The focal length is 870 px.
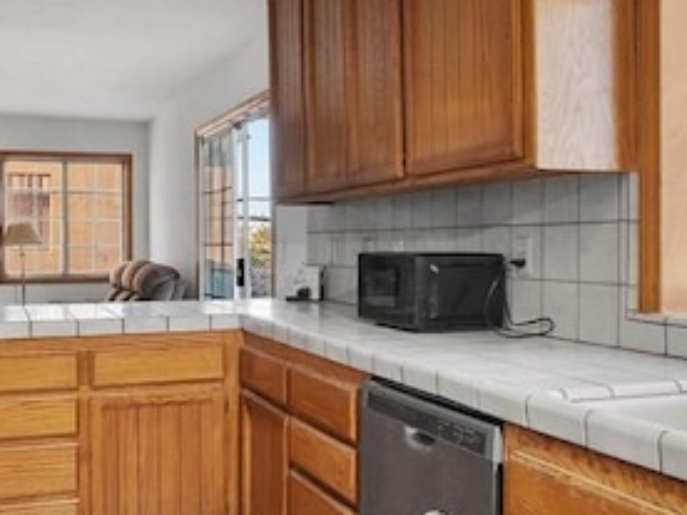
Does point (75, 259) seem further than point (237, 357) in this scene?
Yes

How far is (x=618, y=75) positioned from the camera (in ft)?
7.21

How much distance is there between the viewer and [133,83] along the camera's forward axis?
658 centimetres

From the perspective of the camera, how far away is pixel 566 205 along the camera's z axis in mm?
2450

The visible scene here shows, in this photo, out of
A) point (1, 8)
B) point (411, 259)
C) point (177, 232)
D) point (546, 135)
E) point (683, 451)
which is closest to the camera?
point (683, 451)

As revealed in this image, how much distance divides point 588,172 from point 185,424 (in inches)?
67.2

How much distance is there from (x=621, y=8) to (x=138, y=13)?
10.0 ft

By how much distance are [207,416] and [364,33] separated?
147 cm

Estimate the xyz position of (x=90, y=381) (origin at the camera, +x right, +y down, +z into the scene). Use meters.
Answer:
(-0.88, 0.43, 2.97)

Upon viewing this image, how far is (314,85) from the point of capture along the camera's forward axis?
327 centimetres

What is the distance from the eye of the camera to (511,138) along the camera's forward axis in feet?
7.10

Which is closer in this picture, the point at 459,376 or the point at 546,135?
the point at 459,376

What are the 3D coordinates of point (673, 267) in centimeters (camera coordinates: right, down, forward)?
(79, 2, 214)

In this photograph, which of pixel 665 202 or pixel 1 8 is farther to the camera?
pixel 1 8

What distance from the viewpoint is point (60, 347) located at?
9.64ft

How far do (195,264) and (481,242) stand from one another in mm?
4305

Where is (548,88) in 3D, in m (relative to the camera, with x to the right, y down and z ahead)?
(0.49, -0.41, 2.12)

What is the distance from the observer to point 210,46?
5.34m

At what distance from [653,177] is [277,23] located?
1.99 metres

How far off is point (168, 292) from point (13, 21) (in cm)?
225

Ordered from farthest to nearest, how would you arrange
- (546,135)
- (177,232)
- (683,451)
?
(177,232)
(546,135)
(683,451)

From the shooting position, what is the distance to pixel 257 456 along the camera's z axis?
119 inches

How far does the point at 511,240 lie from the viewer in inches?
105
